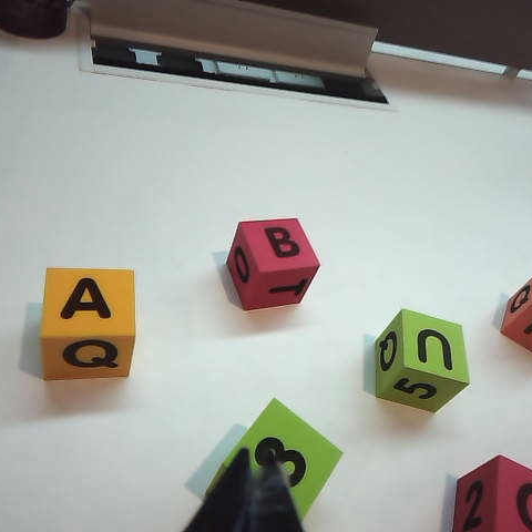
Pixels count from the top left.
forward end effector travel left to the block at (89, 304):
7 inches.
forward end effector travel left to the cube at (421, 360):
8 inches.
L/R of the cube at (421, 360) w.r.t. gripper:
Right.
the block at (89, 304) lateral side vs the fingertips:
Left.
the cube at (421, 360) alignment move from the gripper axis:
Right by 4 inches / down by 6 inches.
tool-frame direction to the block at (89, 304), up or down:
Down.
